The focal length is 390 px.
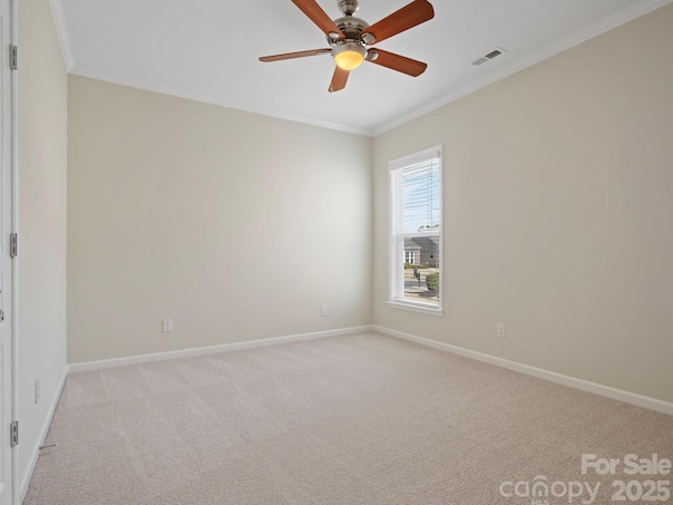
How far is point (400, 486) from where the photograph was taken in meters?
1.74

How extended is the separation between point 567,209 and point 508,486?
2.16m

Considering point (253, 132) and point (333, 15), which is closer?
point (333, 15)

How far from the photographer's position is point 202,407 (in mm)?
2642

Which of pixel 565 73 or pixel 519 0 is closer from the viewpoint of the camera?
pixel 519 0

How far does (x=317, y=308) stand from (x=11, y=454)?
11.0 ft

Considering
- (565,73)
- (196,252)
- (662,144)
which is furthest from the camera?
(196,252)

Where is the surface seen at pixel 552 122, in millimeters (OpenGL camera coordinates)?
(1754, 1060, -3120)

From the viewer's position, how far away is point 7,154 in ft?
4.96

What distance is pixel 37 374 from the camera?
2.08 m

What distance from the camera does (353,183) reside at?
5.02 m

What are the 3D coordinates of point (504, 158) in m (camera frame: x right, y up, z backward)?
(1.53, 0.85, -3.50)

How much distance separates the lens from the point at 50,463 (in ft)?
6.36

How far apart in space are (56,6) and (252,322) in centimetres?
308

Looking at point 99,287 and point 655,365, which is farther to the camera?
point 99,287

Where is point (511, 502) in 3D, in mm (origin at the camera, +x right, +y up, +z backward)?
(744, -1058, -1630)

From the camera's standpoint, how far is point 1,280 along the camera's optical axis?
4.79 ft

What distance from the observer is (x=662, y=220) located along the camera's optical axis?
249 cm

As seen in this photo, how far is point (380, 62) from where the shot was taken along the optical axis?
270cm

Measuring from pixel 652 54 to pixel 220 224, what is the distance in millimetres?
3805

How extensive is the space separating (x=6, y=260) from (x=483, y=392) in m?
2.93

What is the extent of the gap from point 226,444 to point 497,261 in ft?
8.93

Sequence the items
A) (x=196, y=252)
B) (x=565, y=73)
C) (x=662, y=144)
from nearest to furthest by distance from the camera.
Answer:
(x=662, y=144) → (x=565, y=73) → (x=196, y=252)
